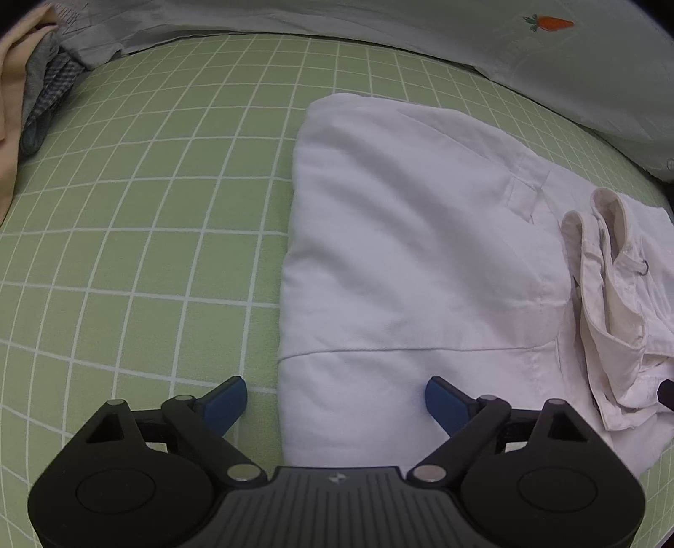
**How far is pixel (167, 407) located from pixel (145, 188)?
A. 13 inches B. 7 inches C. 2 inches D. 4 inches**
B.

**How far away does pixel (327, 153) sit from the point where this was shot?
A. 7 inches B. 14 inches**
A.

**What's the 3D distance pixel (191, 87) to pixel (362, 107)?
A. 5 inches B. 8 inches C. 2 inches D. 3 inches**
B.

